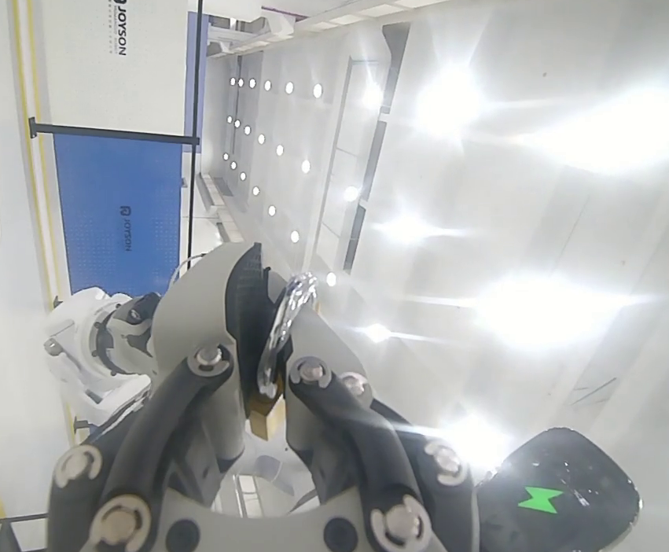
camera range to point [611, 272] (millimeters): 3836
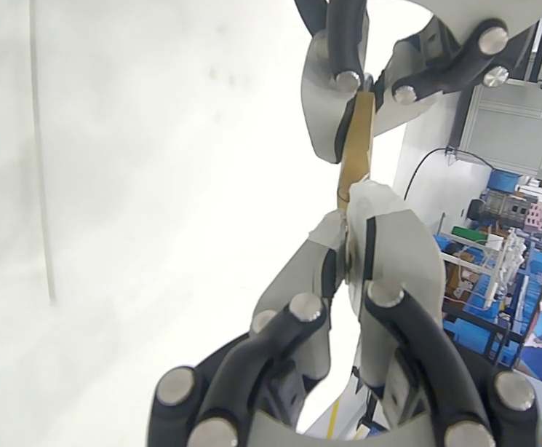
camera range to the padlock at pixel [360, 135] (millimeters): 128
